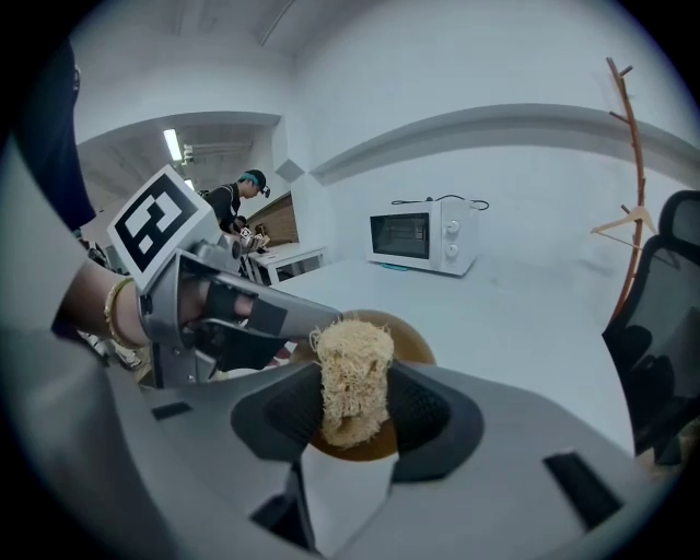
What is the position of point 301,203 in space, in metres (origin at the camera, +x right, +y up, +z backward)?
(-0.573, 0.780, -1.603)

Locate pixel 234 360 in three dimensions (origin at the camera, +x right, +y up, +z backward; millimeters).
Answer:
(-100, -68, -110)

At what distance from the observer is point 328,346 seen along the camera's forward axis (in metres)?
0.091

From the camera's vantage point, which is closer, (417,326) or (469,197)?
(417,326)

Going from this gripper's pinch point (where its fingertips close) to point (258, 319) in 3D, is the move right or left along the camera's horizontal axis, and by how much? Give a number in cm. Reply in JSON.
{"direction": "left", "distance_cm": 6.1}

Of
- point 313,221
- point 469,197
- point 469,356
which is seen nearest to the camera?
point 469,356

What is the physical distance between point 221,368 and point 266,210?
3.309 m

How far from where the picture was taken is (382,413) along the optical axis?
0.289ft

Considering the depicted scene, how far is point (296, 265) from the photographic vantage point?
201.6cm

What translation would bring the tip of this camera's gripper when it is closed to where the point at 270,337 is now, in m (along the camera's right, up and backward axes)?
(-0.056, 0.009, -0.003)

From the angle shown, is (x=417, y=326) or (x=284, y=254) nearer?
(x=417, y=326)

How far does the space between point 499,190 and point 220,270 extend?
106.0 centimetres

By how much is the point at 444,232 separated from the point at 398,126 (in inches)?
30.49

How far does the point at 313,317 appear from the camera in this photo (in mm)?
127

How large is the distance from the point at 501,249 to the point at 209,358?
3.574ft

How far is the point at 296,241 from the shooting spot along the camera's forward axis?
2.227 m

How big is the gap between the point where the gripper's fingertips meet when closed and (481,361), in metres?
0.243

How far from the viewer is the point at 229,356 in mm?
106

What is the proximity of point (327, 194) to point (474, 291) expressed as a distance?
1557 mm

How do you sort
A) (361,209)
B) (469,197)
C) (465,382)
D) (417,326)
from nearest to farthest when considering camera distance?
(465,382) → (417,326) → (469,197) → (361,209)

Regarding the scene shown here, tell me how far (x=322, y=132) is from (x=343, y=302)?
151.4 cm

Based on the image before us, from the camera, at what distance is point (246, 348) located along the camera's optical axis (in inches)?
4.41

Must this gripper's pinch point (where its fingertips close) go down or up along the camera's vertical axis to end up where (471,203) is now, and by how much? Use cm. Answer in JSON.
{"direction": "up", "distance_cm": 29.2}

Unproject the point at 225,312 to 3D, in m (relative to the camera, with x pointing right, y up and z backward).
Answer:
(-0.090, -0.024, -0.096)

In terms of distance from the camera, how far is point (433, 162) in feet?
2.631

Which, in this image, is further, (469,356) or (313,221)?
(313,221)

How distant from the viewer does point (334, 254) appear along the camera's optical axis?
1756 millimetres
